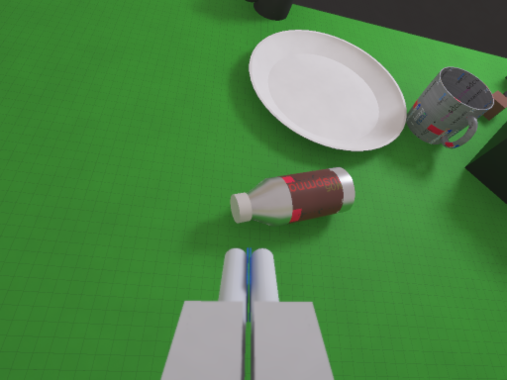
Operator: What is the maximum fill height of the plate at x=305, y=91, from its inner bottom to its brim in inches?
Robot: Roughly 0.8 inches
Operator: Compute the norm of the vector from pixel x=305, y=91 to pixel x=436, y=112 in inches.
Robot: Roughly 7.4 inches
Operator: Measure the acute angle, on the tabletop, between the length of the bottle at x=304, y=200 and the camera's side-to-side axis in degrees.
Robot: Roughly 18°
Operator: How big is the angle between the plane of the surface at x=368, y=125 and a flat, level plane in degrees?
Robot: Roughly 1°
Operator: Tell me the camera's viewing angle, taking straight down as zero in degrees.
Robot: Roughly 33°
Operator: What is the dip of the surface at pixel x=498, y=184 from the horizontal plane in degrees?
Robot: Roughly 90°
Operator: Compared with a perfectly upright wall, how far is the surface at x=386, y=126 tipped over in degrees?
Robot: Roughly 59°
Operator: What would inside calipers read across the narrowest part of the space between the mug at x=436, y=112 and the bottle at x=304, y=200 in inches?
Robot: Roughly 7.8 inches
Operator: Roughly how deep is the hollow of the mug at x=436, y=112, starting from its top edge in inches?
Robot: Roughly 3.2 inches
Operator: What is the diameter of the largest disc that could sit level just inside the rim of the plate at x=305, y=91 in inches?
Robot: Roughly 9.5 inches
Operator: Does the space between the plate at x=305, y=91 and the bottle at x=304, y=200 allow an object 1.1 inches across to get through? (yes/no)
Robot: Yes
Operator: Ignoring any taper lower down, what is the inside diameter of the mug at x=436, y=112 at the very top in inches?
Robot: Roughly 3.2 inches
